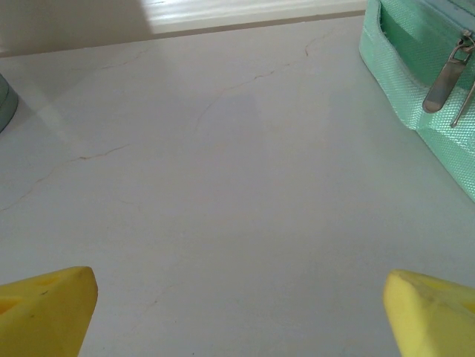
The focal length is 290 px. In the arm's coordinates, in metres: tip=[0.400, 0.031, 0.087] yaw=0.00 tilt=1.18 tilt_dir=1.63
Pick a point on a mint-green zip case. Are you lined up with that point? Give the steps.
Mint-green zip case: at (411, 36)
Spot straight below the gripper: (262, 337)
Error right in the image ≈ 0.111 m
Error up in the image ≈ 0.154 m
Image right, in the arm's axes = (cos(yaw), sin(yaw)) = (cos(0.00), sin(0.00)) = (1.000, 0.000)
Image up, in the arm's axes = (-sin(yaw), cos(yaw)) = (0.000, 1.000)
Move = error right × image right + error up × image up = 0.111 × (1.000, 0.000) + 0.154 × (0.000, 1.000) = (0.111, 0.154) m
Target = tip + move = (0.400, 0.031) + (0.111, 0.154) = (0.511, 0.185) m
Length of the move = √(0.111² + 0.154²) = 0.190 m
Lined up (within 0.02 m)? 0.190 ≥ 0.02, so no
